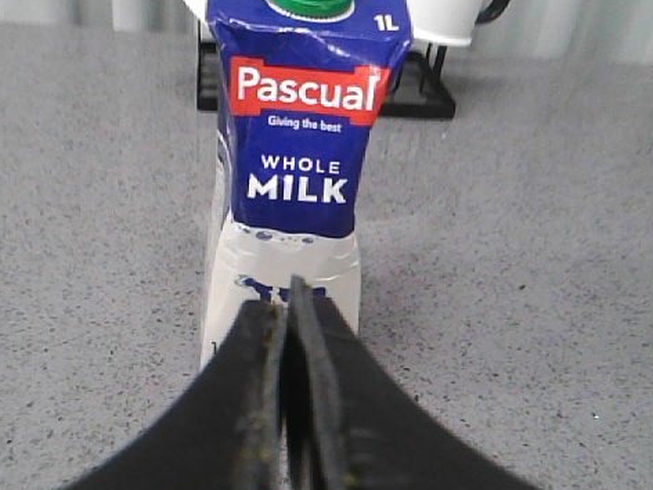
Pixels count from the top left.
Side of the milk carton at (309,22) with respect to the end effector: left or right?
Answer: right
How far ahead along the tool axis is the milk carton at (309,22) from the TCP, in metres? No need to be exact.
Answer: 0.13 metres
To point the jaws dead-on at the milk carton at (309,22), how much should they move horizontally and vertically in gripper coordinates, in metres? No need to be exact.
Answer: 0.01 metres right, 0.04 metres up
